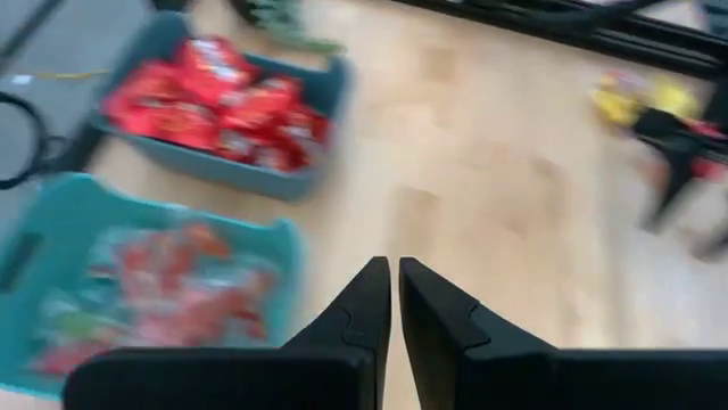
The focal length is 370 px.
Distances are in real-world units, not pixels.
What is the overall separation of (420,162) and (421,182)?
25 millimetres

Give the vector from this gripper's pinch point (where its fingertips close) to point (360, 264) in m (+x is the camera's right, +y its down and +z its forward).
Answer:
(-0.017, 0.034, 0.240)

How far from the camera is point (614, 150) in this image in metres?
0.439

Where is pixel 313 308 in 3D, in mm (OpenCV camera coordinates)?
(-48, 88, 329)

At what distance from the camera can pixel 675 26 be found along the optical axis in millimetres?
501

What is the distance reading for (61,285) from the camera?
0.941 ft

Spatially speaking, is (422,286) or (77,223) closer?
(422,286)

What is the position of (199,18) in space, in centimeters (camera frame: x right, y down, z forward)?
(-20.5, -23.2, 44.7)

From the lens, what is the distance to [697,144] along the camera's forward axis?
310 mm

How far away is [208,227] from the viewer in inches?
11.77

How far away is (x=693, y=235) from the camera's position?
1.327ft

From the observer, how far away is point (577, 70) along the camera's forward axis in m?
0.485

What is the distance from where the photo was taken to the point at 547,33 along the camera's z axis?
0.496 meters

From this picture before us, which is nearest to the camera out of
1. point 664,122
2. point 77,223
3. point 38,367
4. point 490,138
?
point 38,367

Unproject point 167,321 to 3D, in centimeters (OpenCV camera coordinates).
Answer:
(-14.8, 8.4, 27.2)

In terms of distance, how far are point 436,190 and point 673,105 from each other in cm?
34.4

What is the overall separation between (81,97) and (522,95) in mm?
1539

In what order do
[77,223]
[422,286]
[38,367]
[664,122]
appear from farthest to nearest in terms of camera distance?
[664,122] > [77,223] > [38,367] > [422,286]

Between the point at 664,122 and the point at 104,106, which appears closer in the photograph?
the point at 104,106

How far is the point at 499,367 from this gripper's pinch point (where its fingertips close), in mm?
62

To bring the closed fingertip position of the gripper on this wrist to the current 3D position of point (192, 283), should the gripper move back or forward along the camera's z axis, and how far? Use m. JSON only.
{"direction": "forward", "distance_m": 0.172}

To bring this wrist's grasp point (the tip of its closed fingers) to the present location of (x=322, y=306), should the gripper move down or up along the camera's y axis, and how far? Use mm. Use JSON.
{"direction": "down", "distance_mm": 68}

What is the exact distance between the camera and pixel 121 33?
1462mm

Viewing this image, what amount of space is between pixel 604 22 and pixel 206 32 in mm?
513

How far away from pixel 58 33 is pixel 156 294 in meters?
1.728

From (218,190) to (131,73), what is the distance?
12.8 cm

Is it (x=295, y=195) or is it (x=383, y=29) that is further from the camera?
(x=383, y=29)
